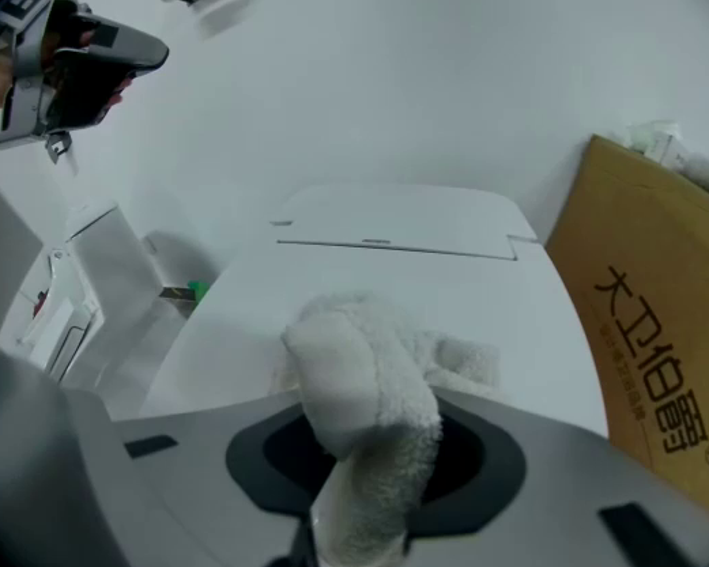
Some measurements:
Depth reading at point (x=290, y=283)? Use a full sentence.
The camera sees point (x=290, y=283) at a depth of 0.209 m.
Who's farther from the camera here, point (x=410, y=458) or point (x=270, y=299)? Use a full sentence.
Depth comparison of point (x=410, y=458) and point (x=270, y=299): the farther is point (x=270, y=299).
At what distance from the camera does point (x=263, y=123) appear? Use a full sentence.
Point (x=263, y=123) lies at roughly 0.382 m from the camera.
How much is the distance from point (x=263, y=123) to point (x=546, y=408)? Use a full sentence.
The actual distance between point (x=263, y=123) and point (x=546, y=408) is close to 0.633 m.
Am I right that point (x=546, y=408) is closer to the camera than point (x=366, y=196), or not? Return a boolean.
true
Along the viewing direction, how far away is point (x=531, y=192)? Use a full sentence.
Along the camera's viewing axis, point (x=531, y=192) is 0.357 m out.
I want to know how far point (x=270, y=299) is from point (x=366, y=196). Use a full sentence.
In the real scene, point (x=270, y=299) and point (x=366, y=196) are separated by 0.230 m, point to point.
